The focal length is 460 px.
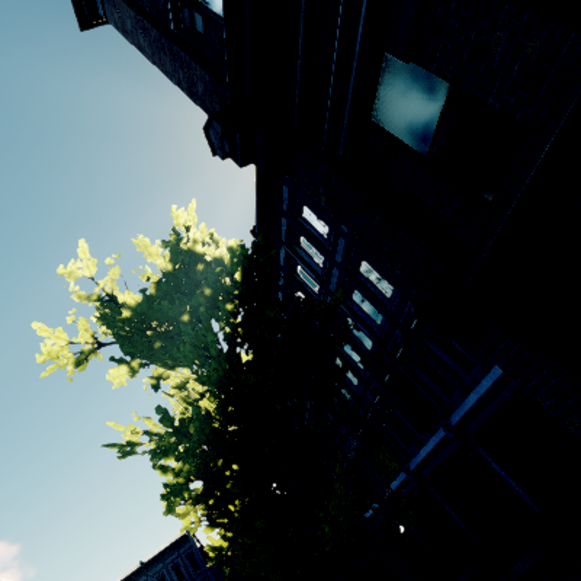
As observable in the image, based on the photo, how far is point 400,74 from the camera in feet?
16.2

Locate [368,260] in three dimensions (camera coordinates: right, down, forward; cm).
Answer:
(229, -95, 1433)

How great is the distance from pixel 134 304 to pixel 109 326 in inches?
52.9

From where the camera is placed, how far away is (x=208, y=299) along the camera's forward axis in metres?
9.00

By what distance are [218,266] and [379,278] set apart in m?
7.27

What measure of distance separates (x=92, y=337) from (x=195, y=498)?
3.78m

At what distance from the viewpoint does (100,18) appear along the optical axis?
1057cm

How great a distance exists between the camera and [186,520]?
26343 millimetres

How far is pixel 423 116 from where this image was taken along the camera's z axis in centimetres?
500

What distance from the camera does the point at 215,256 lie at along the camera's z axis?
8.54m

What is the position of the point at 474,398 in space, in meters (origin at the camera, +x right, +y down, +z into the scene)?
(4.84, 2.84, 13.18)

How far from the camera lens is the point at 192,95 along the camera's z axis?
8.38 meters

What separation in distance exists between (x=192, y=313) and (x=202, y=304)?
26 cm

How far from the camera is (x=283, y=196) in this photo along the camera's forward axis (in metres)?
16.8

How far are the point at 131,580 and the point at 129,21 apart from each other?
5074 cm

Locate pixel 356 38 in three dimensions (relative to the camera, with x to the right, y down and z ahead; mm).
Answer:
(678, -2660, 4799)

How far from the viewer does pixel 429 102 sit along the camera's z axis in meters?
4.84
